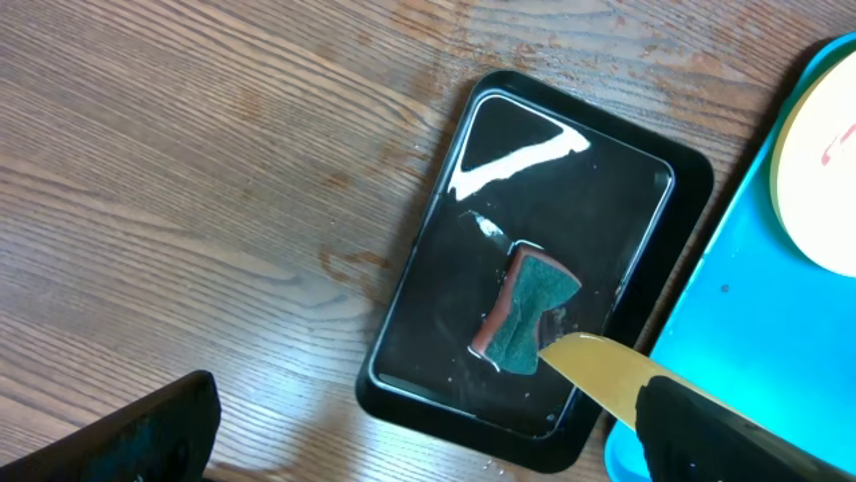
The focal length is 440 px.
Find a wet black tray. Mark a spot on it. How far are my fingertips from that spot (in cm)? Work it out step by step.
Where the fingertips would meet: pixel (425, 396), depth ≈ 9.5 cm
Wet black tray: pixel (400, 351), depth ≈ 36.0 cm
Forward = object depth - fingertip depth = 36.0 - 9.5 = 26.5 cm
Right of the fingertips ≈ -2.3 cm
Down from the fingertips ≈ 5.6 cm
Total distance = √(forward² + right² + down²) = √(26.5² + (-2.3)² + 5.6²) = 27.2 cm
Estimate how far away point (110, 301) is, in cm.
34.3
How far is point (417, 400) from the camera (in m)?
0.37
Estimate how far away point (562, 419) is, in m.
0.38
